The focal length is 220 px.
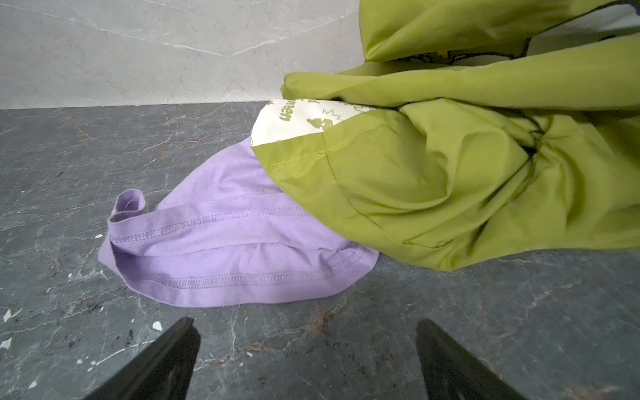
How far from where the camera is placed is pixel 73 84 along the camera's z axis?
416 millimetres

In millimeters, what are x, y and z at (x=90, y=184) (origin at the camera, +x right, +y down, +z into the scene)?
(-264, -18, 273)

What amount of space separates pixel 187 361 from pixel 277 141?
0.160 metres

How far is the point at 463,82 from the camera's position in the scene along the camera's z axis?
0.513 feet

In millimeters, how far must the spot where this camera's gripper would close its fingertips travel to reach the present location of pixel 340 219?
85

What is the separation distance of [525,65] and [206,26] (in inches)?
15.88

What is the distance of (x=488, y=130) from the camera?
5.59 inches

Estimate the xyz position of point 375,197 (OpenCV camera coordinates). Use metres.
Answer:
(0.049, -0.002, 0.161)

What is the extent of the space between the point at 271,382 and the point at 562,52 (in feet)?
0.885

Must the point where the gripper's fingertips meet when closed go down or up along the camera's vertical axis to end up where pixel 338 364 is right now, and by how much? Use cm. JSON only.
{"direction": "down", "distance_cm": 5.3}

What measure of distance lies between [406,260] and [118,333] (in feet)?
0.730

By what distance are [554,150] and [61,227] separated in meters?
0.449

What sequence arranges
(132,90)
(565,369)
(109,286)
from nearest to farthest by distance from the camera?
1. (565,369)
2. (109,286)
3. (132,90)

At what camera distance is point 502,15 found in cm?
14.0

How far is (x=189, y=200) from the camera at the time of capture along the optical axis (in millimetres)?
206

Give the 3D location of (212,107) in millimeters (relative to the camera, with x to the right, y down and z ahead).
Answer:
(-163, -150, 384)

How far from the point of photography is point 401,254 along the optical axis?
0.163m

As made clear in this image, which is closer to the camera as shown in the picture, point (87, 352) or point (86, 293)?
point (87, 352)

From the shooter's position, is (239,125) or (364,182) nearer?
(364,182)

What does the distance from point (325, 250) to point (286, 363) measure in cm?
7.9

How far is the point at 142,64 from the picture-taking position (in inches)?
15.36

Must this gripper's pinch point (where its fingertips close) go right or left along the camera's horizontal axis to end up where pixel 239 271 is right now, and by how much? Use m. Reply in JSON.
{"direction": "left", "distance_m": 0.054}

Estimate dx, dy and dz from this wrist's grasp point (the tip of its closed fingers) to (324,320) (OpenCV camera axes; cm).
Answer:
(1.4, 3.4, 7.3)

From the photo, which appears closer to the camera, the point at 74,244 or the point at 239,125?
the point at 74,244

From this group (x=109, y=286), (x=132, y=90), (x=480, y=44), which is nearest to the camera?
(x=480, y=44)

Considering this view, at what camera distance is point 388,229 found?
0.155 m

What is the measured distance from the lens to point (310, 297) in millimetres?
176
